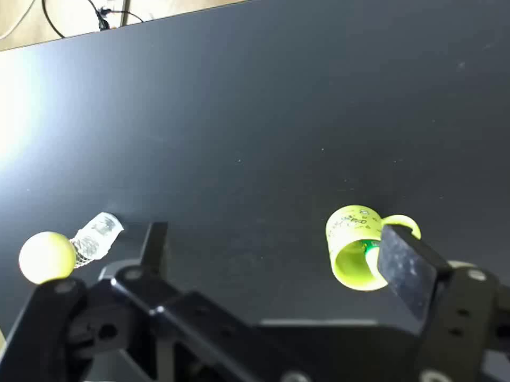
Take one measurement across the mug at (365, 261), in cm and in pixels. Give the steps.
Physical span: about 11.4 cm
Endpoints: (359, 290), (377, 213)
Span in pixels = sqrt((377 - 359)^2 + (290 - 213)^2) = 79 px
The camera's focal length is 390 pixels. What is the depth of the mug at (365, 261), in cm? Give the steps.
Distance from the camera = focal length * physical span / span in pixels = 390 * 11.4 / 79 = 56.3 cm
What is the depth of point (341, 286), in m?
0.654
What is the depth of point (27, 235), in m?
0.733
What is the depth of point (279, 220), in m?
0.622
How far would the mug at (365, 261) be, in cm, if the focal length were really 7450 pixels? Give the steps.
Distance from the camera = focal length * physical span / span in pixels = 7450 * 11.4 / 79 = 1075.1 cm
